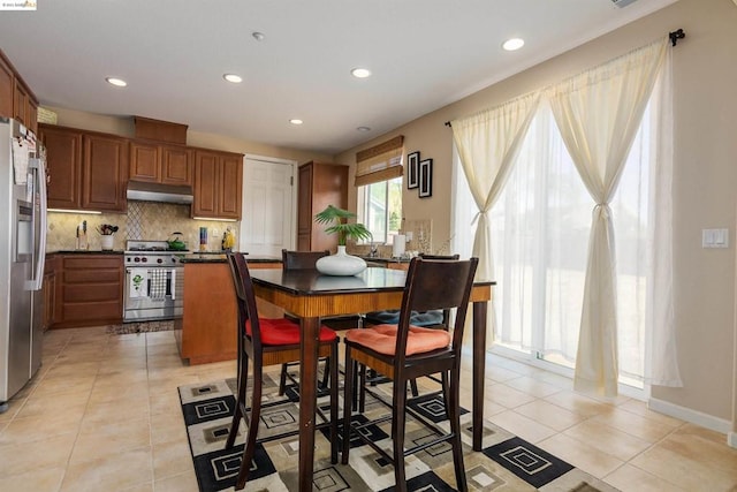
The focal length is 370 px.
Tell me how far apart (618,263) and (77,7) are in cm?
397

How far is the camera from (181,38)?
2.80m

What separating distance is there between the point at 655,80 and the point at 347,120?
3.14 metres

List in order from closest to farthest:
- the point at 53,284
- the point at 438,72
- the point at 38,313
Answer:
the point at 38,313
the point at 438,72
the point at 53,284

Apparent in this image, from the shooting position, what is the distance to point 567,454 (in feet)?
5.96

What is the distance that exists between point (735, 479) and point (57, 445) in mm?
3157

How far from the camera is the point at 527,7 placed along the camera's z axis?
7.73 ft

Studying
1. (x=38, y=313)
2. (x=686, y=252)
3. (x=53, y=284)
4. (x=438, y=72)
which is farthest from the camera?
(x=53, y=284)

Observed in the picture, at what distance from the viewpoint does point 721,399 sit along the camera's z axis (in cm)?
207

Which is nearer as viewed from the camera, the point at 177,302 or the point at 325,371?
the point at 325,371

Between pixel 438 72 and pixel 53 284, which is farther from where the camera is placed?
pixel 53 284

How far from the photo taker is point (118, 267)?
172 inches

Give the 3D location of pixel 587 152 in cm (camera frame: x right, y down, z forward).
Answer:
(154, -66, 261)

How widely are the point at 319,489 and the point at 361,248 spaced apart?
4.13 m

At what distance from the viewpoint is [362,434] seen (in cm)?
156

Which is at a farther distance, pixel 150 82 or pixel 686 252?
pixel 150 82

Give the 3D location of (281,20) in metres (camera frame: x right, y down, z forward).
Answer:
(-0.60, -1.55, 2.55)

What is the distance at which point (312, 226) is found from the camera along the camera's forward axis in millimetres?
5684

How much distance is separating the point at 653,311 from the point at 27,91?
5154 mm

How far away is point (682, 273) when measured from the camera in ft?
7.29

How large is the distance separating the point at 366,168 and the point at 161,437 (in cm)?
420

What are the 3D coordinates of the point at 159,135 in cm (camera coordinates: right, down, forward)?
(-271, -143, 480)

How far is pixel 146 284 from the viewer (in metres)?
4.45
